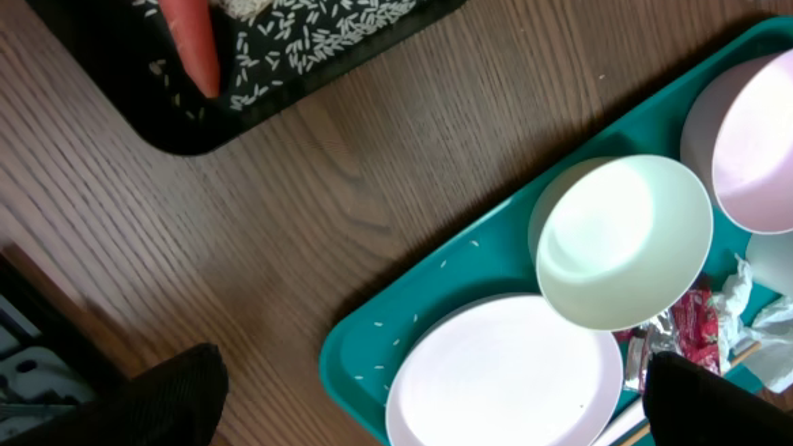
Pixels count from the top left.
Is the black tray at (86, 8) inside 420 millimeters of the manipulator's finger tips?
Yep
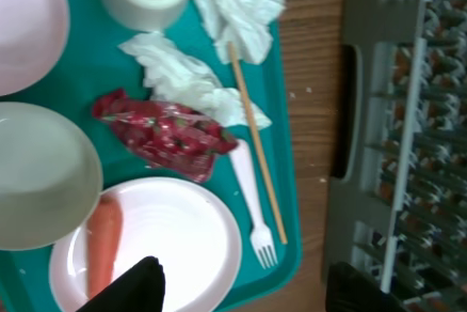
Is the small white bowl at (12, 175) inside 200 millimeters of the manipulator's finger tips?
Nope
